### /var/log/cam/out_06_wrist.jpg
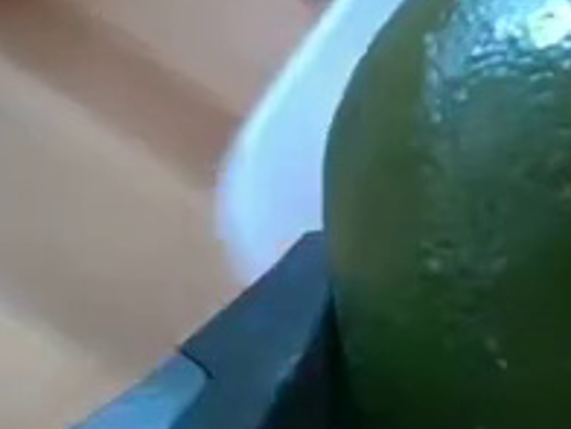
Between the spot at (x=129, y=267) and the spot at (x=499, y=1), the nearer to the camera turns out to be the spot at (x=499, y=1).
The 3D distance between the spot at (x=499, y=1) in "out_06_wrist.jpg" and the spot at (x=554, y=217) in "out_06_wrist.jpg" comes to 0.8 in.
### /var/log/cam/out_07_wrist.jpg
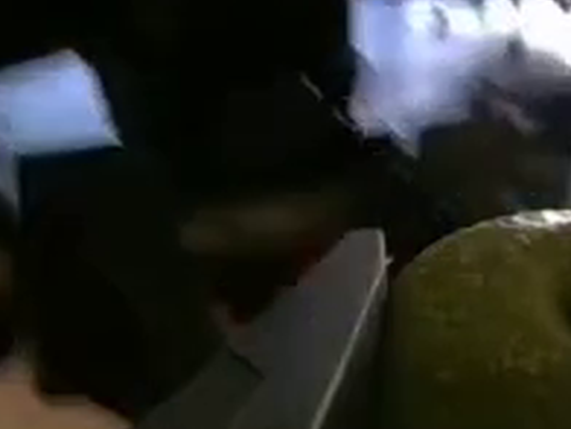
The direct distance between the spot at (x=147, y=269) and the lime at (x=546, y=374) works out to 4.9 in.
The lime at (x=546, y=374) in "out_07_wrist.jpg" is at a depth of 3.2 in.
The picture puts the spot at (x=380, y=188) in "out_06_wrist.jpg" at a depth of 3.2 in.
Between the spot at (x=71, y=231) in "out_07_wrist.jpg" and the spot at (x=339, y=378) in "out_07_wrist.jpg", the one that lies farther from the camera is the spot at (x=71, y=231) in "out_07_wrist.jpg".
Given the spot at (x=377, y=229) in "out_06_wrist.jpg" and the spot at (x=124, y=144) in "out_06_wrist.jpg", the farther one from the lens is the spot at (x=124, y=144) in "out_06_wrist.jpg".
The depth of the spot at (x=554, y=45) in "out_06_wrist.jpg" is 2.9 in.
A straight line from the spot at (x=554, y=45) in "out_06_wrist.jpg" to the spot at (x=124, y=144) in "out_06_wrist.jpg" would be 5.6 in long.
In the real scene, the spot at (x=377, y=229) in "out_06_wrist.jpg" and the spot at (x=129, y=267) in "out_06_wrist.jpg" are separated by 5.3 in, point to point.
